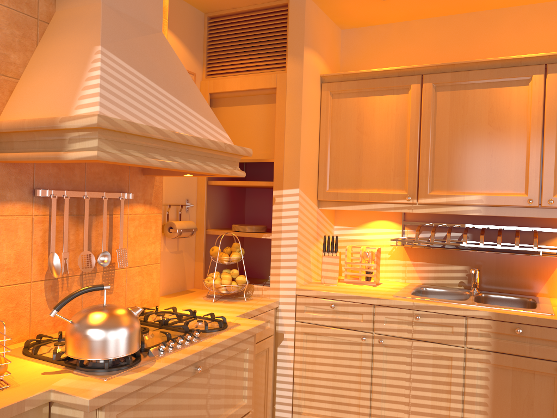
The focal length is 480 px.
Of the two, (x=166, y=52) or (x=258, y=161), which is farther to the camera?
(x=258, y=161)

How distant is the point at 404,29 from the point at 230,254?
1.78 m

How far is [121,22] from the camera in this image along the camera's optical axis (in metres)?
1.83

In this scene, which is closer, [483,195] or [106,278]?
[106,278]

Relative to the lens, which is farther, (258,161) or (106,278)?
(258,161)

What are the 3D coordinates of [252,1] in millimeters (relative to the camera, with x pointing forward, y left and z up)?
(2811, 151, 1209)

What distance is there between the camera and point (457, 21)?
114 inches

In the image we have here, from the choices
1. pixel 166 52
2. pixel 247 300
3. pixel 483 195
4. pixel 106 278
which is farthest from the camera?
pixel 247 300

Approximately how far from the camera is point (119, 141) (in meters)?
1.54

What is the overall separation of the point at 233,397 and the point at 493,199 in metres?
1.63

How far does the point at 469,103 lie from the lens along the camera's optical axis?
257cm

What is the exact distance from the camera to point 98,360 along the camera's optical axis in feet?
4.98

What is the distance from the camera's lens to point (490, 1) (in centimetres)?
271

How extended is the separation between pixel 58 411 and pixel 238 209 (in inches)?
85.7

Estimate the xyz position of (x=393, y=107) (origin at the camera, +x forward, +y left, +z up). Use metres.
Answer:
(2.75, -0.66, 0.58)

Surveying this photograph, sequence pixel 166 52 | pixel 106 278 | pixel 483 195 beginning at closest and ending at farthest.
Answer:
pixel 166 52 → pixel 106 278 → pixel 483 195

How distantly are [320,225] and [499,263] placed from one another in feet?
3.48

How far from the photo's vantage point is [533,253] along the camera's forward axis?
2.50 m

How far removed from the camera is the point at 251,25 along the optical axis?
2.88 meters

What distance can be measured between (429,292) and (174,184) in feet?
5.31

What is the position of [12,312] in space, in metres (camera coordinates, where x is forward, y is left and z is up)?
(1.78, 0.98, -0.38)

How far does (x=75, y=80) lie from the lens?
1618mm

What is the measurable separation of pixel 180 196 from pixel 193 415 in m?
1.38
